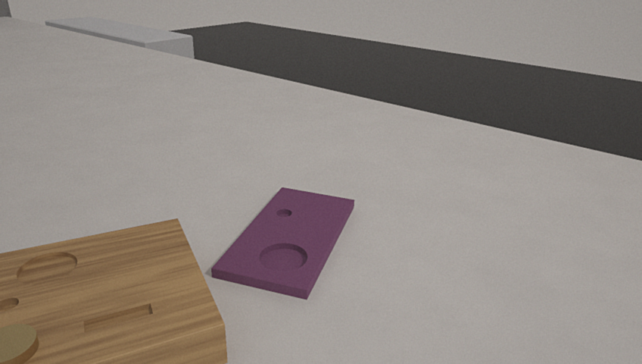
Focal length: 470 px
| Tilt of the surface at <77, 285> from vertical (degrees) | 90 |
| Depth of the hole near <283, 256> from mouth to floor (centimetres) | 0.5 |
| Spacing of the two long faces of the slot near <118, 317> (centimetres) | 0.9 |
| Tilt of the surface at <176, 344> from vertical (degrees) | 0 |
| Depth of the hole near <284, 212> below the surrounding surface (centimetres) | 0.5 |
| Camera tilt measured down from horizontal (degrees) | 26 |
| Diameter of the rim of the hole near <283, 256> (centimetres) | 3.6 |
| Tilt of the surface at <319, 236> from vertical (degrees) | 90 |
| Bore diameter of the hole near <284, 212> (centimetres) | 1.4 |
